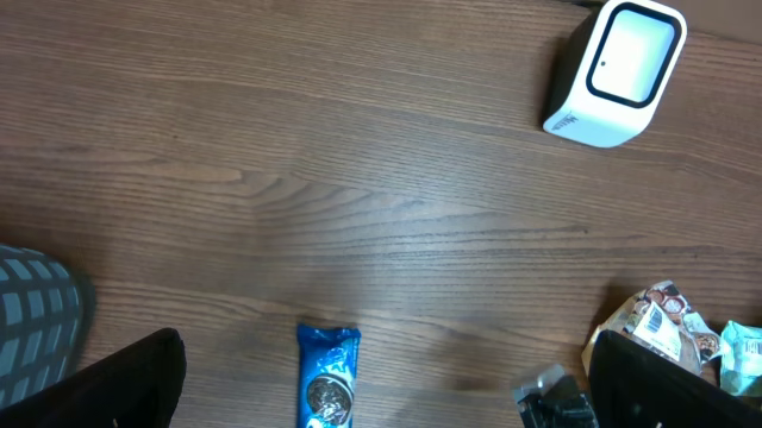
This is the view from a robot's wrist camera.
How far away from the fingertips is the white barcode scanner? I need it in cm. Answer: about 39.7 centimeters
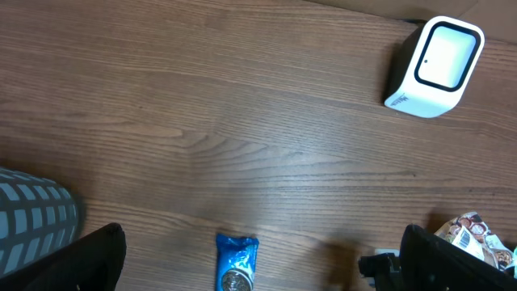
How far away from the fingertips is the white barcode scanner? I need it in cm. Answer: about 39.2 centimeters
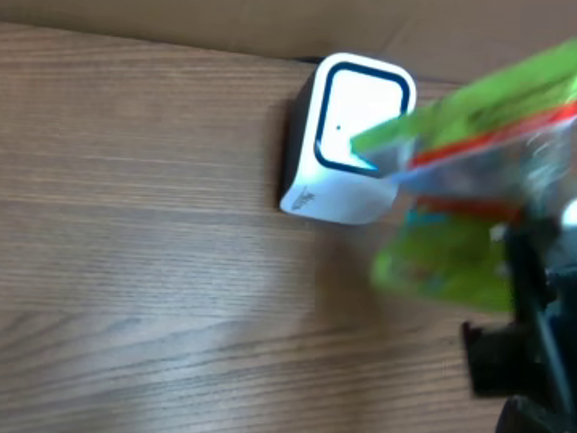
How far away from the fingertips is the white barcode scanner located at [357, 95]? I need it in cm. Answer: about 37.3 centimeters
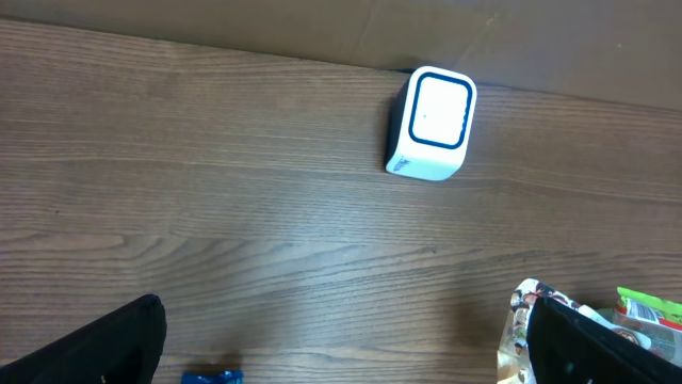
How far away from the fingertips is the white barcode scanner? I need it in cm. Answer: about 36.2 centimeters
